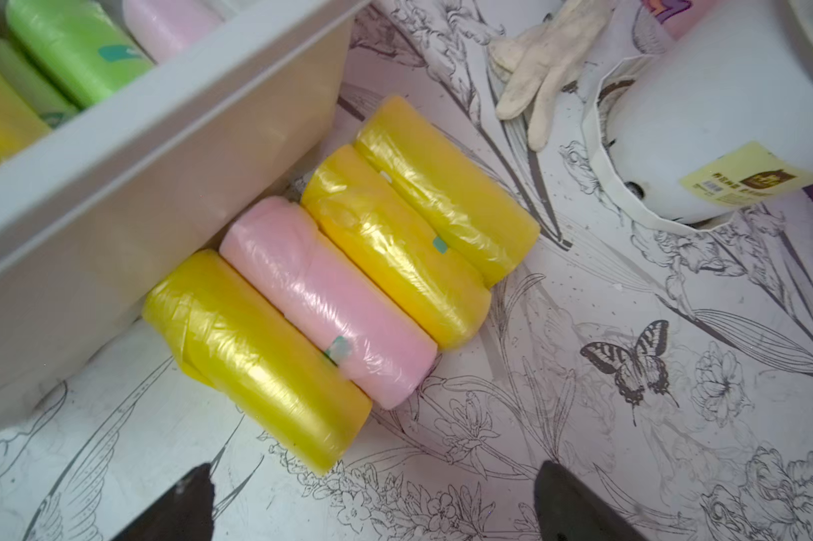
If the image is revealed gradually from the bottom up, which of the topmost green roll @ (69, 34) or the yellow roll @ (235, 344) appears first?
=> The yellow roll.
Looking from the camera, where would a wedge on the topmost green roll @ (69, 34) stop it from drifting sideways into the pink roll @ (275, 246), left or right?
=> Right.
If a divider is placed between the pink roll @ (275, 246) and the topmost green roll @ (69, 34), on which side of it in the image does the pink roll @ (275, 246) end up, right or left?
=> Right.
